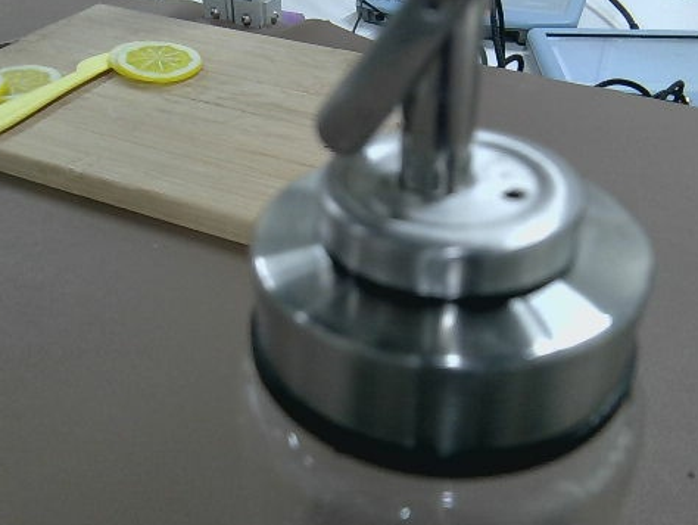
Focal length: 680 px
Operator: How far does the surface at (43,33) lie from the point of view of this shot? [inches] Return JSON.
Robot: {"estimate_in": 22.1}
Operator: Quick check: how far is the surface at (251,137) from the surface at (477,334)? [inches] Return JSON.
Robot: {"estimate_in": 11.9}
Operator: How far are the surface at (43,33) and the surface at (118,272) from each other? [inches] Return JSON.
Robot: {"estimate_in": 12.6}
